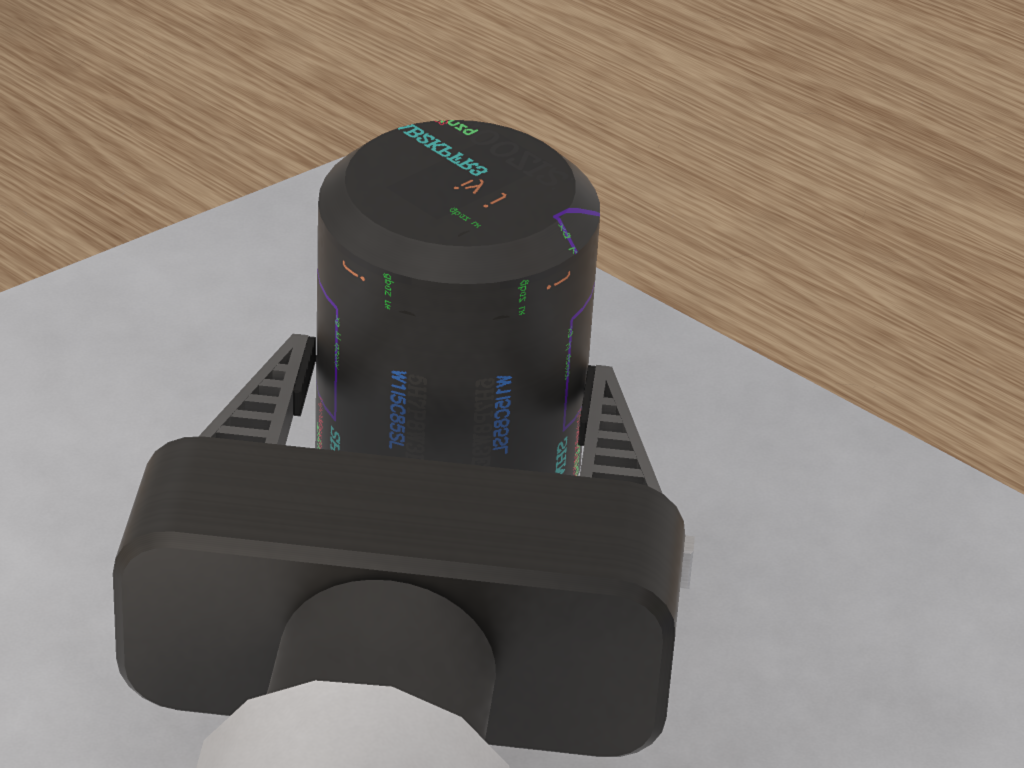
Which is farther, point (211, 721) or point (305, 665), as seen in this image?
point (211, 721)

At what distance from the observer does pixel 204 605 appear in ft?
2.10

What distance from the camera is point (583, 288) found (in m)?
0.70

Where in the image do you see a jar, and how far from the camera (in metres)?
(455, 298), 0.678 metres

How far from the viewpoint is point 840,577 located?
85.8 cm

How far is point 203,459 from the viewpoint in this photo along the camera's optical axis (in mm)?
651

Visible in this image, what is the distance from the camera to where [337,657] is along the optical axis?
1.994 ft

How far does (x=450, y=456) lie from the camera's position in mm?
704

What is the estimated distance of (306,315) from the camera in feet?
3.19

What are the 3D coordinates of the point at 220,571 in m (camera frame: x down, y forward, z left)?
(0.039, 0.633, 0.061)

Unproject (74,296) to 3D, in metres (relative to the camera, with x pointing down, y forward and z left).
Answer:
(-0.028, 0.976, 0.140)

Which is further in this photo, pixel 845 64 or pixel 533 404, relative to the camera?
pixel 845 64

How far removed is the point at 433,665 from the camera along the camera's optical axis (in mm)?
610

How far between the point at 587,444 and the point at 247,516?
0.09m

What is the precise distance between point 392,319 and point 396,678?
11.0cm

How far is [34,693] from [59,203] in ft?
6.83

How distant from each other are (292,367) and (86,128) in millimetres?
2305

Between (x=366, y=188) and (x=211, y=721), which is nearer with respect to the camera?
(x=366, y=188)
